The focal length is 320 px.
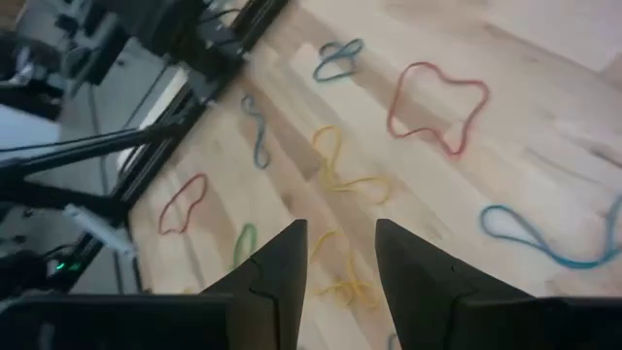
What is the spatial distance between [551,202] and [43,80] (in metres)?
5.55

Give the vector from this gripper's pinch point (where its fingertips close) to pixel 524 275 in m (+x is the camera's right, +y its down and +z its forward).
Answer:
(0.161, 0.061, 0.143)

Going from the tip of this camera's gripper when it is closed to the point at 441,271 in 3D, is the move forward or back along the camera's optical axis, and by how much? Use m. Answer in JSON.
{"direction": "back", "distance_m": 0.041}

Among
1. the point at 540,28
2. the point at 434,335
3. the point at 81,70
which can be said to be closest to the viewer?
the point at 434,335

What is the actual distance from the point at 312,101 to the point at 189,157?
276 mm

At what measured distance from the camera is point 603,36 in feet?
0.86

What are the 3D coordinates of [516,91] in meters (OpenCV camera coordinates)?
(0.190, -0.079, 0.290)

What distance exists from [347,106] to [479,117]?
0.16 meters

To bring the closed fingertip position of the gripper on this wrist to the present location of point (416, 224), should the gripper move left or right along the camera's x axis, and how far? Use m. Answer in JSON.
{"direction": "right", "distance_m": 0.093}

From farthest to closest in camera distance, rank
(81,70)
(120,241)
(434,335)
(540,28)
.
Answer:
(81,70)
(120,241)
(540,28)
(434,335)

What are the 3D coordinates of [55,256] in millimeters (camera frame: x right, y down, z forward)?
(-592, 183, 721)

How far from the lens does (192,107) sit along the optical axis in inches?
22.87

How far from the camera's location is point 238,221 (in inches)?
18.14

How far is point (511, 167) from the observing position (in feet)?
0.91

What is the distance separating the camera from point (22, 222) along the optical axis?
3839 mm

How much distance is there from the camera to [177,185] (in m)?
0.58

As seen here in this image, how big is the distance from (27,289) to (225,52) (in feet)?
2.13

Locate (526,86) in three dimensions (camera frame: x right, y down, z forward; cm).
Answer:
(19.7, -8.4, 28.7)

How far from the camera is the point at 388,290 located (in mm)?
93

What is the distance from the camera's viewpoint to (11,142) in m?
3.35

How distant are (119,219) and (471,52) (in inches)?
27.02

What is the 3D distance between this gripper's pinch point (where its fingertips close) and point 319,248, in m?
0.27

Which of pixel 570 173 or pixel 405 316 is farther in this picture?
pixel 570 173

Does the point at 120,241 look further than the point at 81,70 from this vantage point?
No

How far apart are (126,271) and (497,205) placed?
0.63 metres

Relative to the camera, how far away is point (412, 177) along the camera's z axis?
0.33 m

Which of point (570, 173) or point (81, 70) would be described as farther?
point (81, 70)
